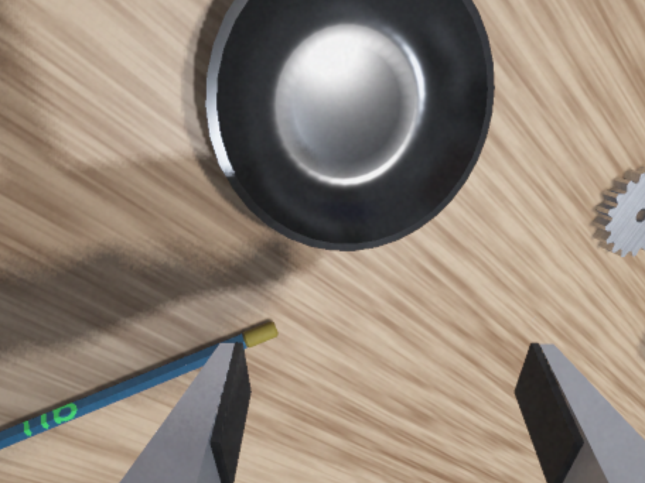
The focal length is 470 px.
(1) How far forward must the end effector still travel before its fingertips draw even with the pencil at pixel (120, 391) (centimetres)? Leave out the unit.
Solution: 4.7
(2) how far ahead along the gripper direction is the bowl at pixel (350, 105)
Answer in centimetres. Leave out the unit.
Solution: 10.1
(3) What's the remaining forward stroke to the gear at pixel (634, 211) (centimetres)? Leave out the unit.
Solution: 13.1
